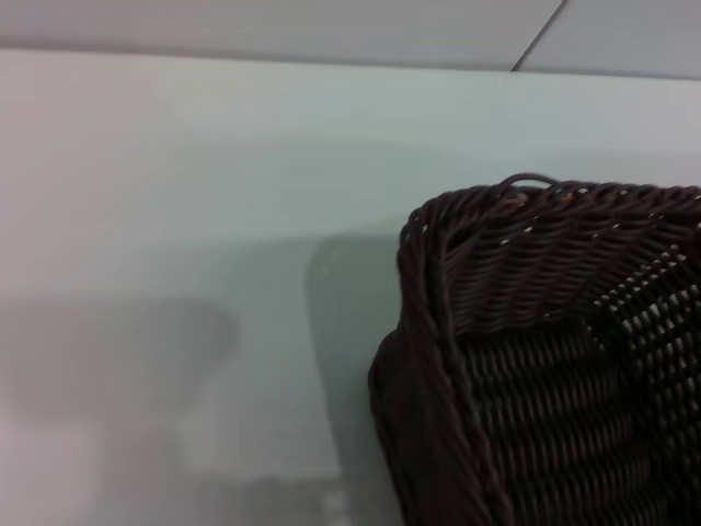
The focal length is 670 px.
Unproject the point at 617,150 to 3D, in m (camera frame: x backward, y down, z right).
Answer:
(-0.611, -0.105, 0.249)

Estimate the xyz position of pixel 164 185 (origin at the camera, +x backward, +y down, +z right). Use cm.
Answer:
(-47.9, -5.7, -12.7)

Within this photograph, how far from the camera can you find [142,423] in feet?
1.288

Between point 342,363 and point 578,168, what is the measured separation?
11.66 inches

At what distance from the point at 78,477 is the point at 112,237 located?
15.8 centimetres

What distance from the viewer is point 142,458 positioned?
384 millimetres

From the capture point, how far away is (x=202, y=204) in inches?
18.82

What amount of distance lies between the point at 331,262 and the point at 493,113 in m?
0.225

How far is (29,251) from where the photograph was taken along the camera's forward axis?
0.431m

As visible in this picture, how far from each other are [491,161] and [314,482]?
1.019ft

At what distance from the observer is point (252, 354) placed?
0.430 m

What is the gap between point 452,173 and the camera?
0.553 metres

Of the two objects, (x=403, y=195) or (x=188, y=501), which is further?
(x=403, y=195)

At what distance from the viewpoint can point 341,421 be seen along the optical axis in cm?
42.4

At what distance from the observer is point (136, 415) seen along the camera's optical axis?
394mm

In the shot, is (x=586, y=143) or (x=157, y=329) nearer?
(x=157, y=329)

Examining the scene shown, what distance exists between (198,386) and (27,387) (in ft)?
0.312

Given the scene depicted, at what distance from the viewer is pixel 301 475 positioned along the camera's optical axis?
0.402m

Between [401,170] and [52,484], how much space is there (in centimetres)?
33.0

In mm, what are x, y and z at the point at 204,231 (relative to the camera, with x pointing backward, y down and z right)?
(-470, -24, -98)
